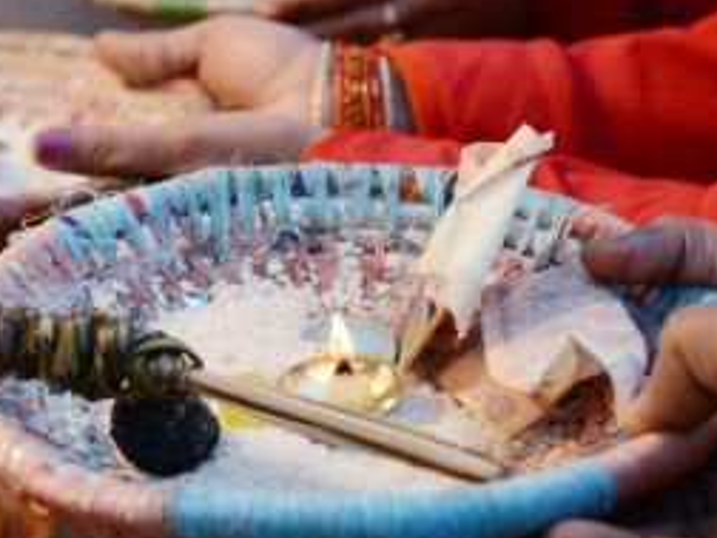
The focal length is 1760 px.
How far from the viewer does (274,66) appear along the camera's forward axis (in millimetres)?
1254

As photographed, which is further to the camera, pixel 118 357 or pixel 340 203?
pixel 340 203

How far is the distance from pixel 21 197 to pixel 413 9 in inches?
24.0

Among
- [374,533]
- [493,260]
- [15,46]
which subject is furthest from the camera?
[15,46]

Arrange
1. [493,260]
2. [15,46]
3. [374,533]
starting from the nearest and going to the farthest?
[374,533], [493,260], [15,46]

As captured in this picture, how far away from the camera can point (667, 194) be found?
1073 millimetres

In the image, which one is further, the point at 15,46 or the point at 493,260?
the point at 15,46

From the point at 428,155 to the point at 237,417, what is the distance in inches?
11.3

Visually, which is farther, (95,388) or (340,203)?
(340,203)

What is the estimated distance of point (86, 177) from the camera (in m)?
1.11

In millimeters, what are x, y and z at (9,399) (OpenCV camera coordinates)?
(-163, 61, 824)

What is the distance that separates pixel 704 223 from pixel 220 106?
474 millimetres

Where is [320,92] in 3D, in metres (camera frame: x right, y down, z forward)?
(-0.03, -0.12, 1.23)

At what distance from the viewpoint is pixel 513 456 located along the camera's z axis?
849 millimetres

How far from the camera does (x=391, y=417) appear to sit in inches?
34.3

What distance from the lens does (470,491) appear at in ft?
2.33

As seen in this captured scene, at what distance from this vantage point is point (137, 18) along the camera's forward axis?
1453 millimetres

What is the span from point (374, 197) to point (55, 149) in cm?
21

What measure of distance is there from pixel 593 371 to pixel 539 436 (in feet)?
0.17

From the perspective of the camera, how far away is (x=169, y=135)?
1.08 m

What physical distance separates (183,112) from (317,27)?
218 mm

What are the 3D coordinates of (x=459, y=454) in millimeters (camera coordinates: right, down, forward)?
(45, 83, 784)

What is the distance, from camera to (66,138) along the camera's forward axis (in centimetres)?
106
